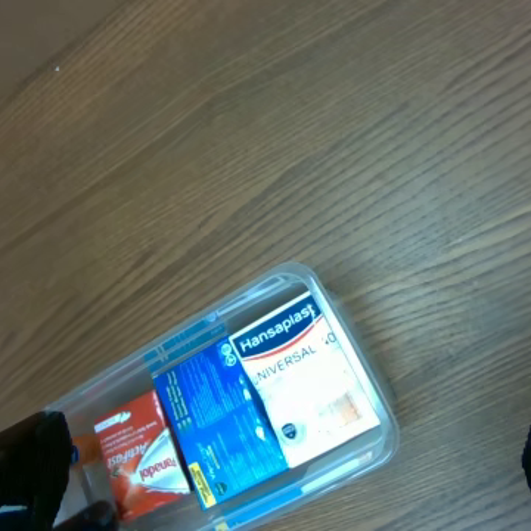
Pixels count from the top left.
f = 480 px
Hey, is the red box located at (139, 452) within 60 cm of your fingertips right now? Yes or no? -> Yes.
